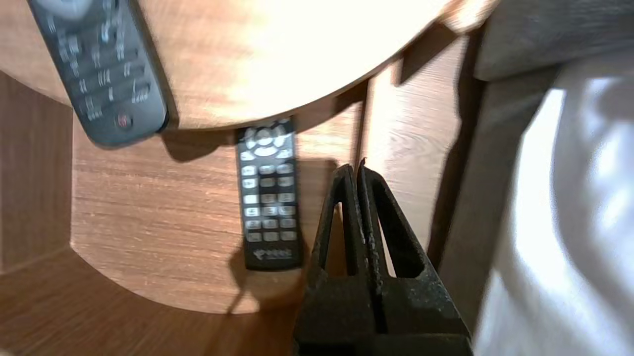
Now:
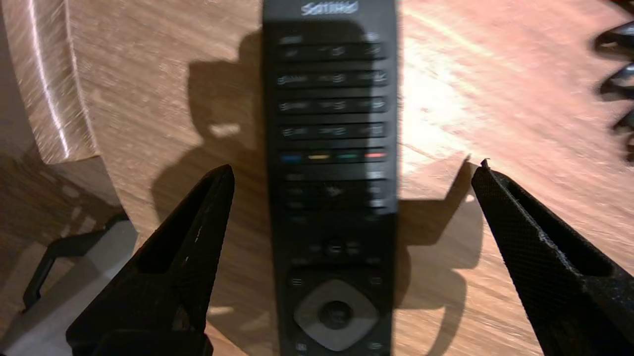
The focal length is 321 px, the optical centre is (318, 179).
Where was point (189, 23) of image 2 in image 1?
out of view
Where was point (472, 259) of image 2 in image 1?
out of view
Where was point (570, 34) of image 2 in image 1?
out of view
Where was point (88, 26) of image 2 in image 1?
out of view
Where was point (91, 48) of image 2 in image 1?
out of view
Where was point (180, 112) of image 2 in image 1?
out of view
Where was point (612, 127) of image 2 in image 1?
out of view
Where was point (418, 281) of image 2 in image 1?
out of view
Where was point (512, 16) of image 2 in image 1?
out of view
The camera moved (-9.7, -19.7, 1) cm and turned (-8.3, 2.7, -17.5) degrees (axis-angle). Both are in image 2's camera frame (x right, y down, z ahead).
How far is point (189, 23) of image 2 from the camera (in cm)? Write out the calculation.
In image 1: out of view, so can't triangulate
Depth ≈ 11.8 cm
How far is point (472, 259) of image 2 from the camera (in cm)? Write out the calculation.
In image 1: out of view, so can't triangulate
Depth ≈ 13.5 cm
